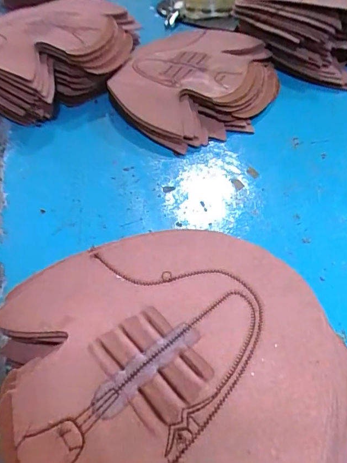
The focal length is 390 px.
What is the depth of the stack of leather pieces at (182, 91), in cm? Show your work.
Endpoints: (112, 101), (269, 51)
Actual span: about 19.3 cm
Span in the image = sqrt((269 - 112)^2 + (101 - 51)^2) = 165 px
Depth = focal length * actual span / span in the image = 390 * 19.3 / 165 = 45.6 cm
